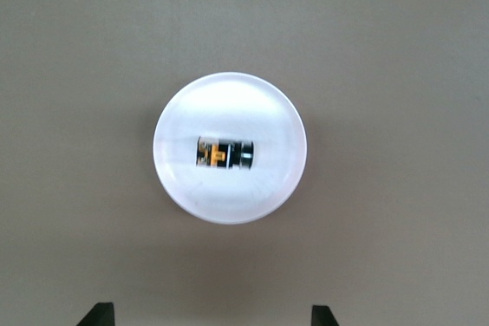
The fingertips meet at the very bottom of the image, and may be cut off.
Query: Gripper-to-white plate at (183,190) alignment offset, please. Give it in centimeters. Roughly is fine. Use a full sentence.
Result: Move the gripper 6 cm to the left and 3 cm up.
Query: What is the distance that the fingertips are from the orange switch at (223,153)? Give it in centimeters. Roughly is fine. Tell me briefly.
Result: 24 cm in a straight line.
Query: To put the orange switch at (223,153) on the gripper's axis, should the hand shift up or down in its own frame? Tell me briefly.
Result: Go up.
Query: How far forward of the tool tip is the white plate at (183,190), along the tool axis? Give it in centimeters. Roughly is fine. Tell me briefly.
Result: 27 cm along the approach axis.
